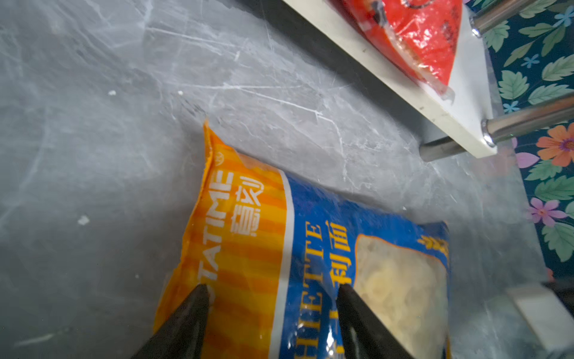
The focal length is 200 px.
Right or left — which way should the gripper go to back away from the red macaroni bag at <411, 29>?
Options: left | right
left
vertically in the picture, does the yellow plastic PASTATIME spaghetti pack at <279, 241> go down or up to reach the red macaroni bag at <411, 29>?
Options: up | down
up
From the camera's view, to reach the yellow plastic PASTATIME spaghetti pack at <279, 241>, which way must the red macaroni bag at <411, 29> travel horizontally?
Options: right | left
left
